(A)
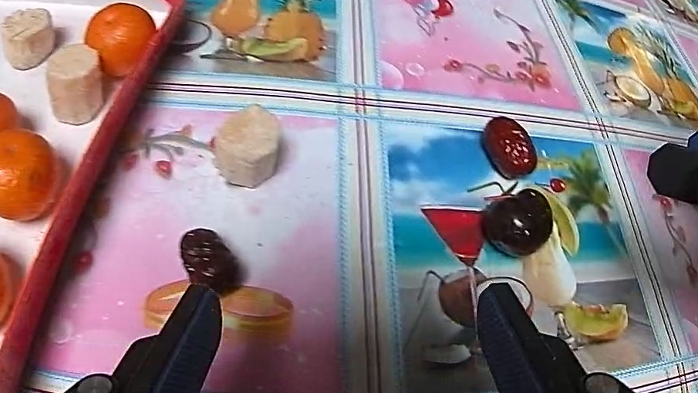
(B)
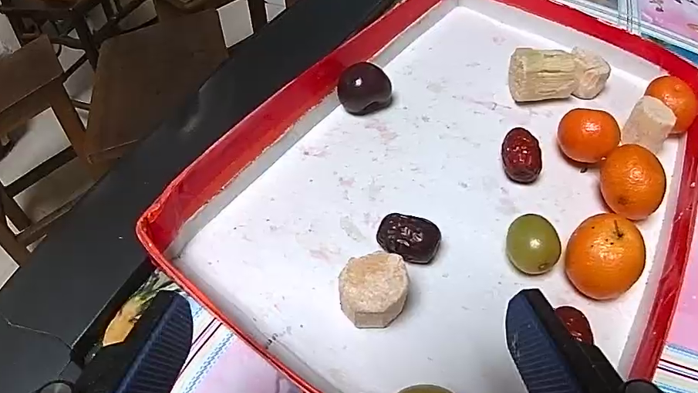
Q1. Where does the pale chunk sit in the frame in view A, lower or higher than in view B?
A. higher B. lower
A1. A. higher

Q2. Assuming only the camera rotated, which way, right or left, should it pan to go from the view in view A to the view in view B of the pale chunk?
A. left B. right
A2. A. left

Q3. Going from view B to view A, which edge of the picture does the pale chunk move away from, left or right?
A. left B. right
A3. B. right

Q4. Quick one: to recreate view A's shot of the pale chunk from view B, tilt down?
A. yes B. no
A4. A. yes

